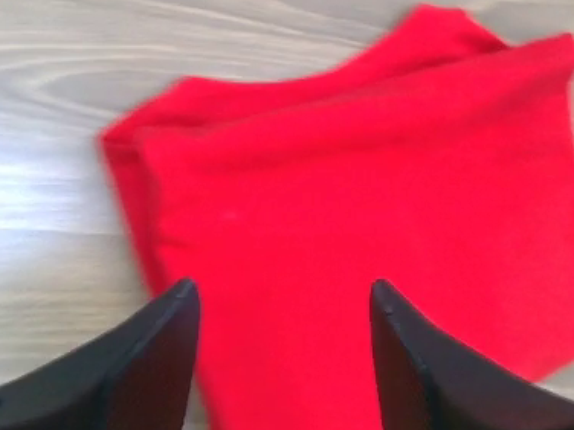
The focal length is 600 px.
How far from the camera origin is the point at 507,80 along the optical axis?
0.331 metres

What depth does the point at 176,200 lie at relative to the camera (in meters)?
0.271

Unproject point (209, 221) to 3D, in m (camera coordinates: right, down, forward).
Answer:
(-0.036, 0.003, 0.281)

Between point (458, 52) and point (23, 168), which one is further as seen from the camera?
point (458, 52)

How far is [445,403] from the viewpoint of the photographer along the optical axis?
0.074 metres

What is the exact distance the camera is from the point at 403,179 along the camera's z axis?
0.325 meters

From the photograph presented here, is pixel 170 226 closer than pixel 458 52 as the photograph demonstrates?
Yes

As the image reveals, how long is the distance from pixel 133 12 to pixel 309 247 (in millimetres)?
142

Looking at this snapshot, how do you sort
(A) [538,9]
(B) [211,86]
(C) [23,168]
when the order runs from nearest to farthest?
(C) [23,168], (B) [211,86], (A) [538,9]

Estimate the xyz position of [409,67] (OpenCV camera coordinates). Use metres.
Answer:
(0.069, -0.083, 0.336)

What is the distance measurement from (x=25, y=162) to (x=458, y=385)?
239mm

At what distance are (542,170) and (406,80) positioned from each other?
108 mm

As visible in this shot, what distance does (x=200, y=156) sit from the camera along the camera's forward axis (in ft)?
0.900

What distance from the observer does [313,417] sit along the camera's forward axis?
0.993ft

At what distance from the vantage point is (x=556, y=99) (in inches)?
14.09

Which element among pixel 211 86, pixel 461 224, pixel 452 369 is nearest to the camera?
pixel 452 369

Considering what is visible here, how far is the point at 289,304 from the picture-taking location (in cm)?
29.7

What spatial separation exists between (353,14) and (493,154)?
114 millimetres

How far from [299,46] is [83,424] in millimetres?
272

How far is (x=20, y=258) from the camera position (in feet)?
0.876

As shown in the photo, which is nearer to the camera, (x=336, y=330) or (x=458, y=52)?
(x=336, y=330)

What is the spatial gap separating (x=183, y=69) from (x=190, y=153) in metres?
0.051

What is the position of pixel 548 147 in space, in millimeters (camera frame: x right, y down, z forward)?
(160, -42, 359)
